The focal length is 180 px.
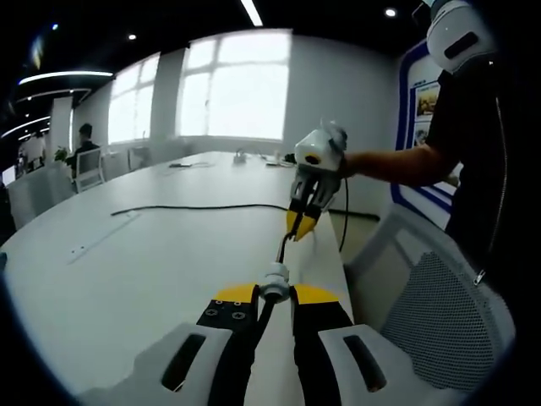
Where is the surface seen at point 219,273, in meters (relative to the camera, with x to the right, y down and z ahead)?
(-0.098, 0.124, 0.294)

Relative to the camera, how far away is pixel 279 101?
6.965 ft

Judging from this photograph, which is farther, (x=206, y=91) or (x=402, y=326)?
(x=206, y=91)

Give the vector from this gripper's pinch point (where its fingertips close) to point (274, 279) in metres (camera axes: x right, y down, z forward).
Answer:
(-0.003, -0.004, 0.006)

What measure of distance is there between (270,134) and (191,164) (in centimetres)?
143.8

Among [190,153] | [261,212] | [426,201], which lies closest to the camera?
[261,212]

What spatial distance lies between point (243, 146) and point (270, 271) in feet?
8.081

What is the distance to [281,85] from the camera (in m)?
2.025

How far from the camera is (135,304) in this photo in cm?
18.3

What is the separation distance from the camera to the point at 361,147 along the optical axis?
2.145 meters

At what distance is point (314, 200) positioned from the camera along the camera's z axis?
1.000 ft

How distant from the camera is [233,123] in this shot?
7.597ft

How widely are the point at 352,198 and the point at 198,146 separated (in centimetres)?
244.1

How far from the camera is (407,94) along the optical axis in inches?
60.39

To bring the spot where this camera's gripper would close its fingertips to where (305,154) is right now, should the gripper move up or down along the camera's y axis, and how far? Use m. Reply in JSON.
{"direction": "up", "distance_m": 0.138}

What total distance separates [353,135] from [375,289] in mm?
2323

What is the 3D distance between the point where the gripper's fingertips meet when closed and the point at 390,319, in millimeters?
204

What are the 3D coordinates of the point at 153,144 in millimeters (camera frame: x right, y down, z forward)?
(-2080, -1041, 2456)

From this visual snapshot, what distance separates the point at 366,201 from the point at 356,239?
2.503 ft

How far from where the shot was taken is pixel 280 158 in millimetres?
1706

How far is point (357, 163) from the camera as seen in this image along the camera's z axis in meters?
0.346

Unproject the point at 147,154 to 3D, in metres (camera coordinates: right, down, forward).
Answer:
(-2.090, -0.829, 2.341)

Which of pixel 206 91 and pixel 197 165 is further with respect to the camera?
pixel 206 91

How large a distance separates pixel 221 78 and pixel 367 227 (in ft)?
9.871

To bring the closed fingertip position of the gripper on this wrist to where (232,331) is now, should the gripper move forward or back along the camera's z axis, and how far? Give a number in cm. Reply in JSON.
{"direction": "back", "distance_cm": 5.8}

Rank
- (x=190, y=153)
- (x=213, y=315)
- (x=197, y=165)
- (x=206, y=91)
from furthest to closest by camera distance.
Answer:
(x=190, y=153), (x=206, y=91), (x=197, y=165), (x=213, y=315)

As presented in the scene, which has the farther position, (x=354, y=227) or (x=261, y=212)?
(x=354, y=227)
